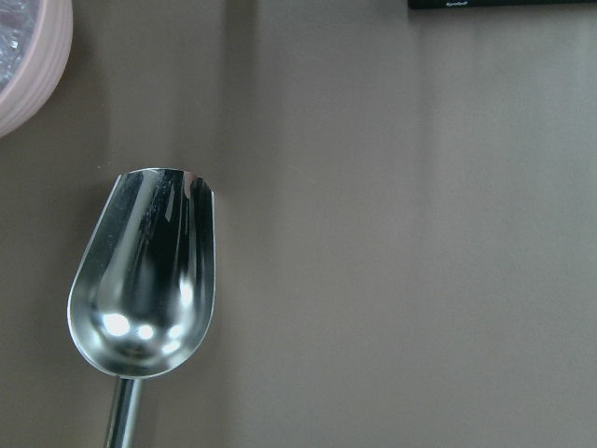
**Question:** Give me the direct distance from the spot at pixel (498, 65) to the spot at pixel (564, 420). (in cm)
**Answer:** approximately 28.7 cm

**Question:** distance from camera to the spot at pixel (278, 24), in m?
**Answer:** approximately 0.329 m

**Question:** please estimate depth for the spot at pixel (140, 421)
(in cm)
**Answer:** approximately 33.8 cm

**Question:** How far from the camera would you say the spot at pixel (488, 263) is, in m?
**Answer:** approximately 0.339 m

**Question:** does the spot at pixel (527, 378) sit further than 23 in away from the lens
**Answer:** no

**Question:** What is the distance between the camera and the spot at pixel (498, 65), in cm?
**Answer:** approximately 33.3 cm

